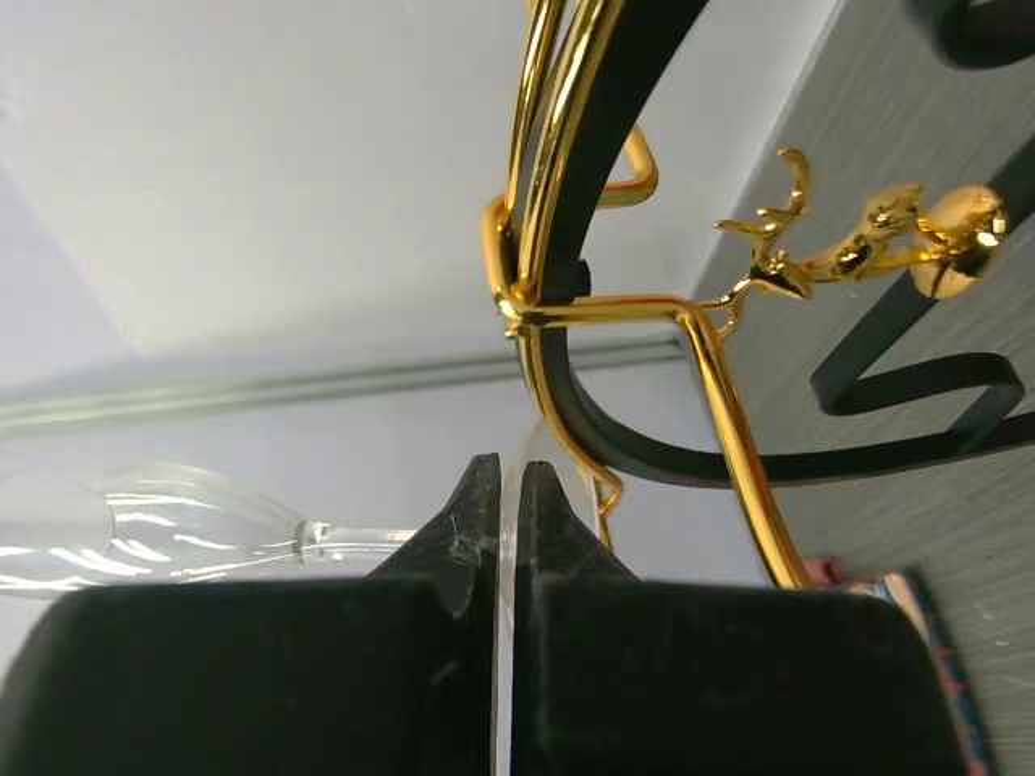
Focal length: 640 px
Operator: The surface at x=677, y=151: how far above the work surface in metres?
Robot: ~0.059 m
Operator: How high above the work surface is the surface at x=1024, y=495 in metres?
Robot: ~0.000 m
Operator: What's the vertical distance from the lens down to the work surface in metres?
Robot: ~0.296 m
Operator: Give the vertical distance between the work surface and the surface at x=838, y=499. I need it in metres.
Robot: ~0.000 m
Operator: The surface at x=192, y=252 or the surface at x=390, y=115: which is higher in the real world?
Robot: The surface at x=192, y=252
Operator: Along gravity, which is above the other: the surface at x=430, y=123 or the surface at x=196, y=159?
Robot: The surface at x=196, y=159
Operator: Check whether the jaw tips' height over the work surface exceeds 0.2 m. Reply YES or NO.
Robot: YES
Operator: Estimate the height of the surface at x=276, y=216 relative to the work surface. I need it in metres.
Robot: ~0.405 m
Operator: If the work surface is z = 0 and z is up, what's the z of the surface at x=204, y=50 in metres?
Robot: ~0.411 m
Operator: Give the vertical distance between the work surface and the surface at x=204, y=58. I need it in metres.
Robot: ~0.414 m
